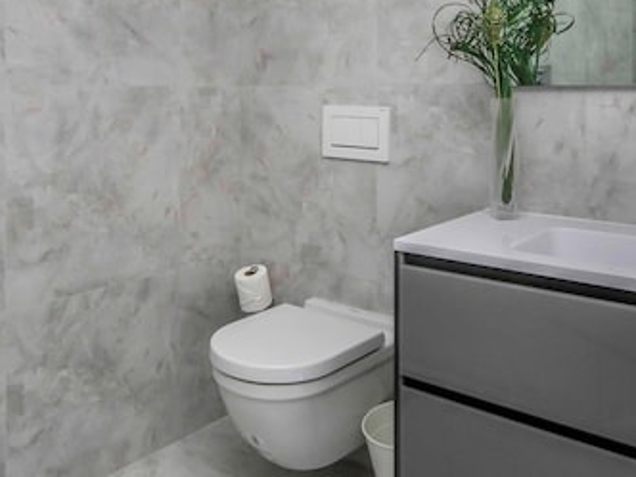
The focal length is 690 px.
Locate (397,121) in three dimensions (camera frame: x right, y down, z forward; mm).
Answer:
(227, -345, 2074)

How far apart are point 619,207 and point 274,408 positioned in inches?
37.8

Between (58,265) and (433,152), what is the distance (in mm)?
1100

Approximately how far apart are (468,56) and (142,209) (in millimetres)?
1034

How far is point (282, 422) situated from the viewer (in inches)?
69.0

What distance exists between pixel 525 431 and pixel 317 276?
103 cm

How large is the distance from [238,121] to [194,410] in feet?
3.32

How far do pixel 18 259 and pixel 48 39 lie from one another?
0.59 metres

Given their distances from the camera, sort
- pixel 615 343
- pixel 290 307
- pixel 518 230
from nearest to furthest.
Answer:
pixel 615 343 → pixel 518 230 → pixel 290 307

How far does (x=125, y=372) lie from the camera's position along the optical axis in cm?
209

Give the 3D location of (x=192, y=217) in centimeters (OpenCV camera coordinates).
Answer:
(-42, -7, 227)

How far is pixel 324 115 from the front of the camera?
2215mm

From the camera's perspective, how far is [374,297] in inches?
86.6

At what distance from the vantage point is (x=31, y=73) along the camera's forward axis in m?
1.72

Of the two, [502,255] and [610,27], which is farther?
[610,27]

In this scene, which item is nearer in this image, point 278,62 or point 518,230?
point 518,230

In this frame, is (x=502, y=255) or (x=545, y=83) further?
(x=545, y=83)

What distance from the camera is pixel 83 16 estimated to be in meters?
1.83

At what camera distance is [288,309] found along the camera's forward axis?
2169mm

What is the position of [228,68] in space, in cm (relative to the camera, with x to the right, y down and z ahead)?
(-31, -58, 234)

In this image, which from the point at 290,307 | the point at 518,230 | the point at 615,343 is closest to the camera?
the point at 615,343

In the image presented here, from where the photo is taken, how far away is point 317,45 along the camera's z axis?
7.25ft

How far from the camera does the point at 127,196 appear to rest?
2037 millimetres
